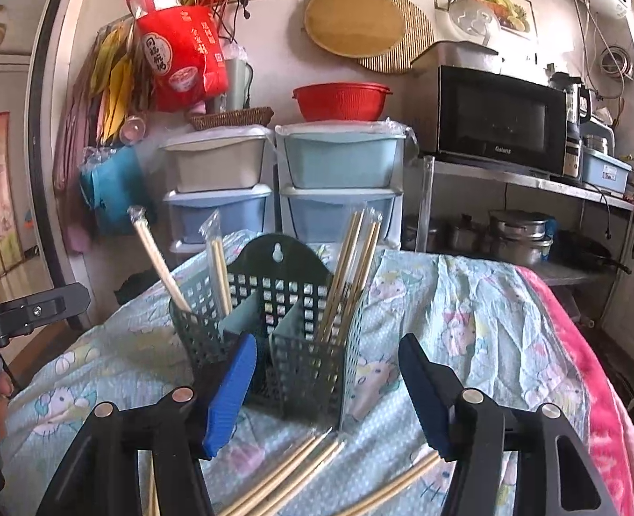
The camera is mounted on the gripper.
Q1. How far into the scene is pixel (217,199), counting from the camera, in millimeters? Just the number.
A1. 758

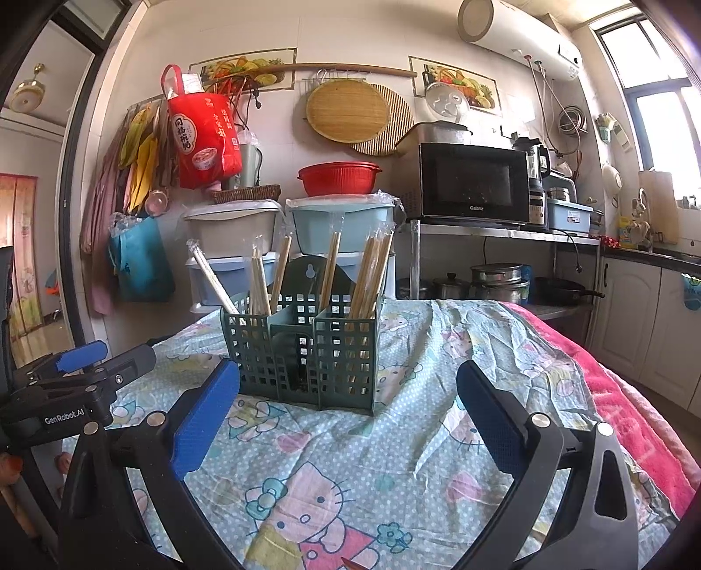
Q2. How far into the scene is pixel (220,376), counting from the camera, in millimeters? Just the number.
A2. 94

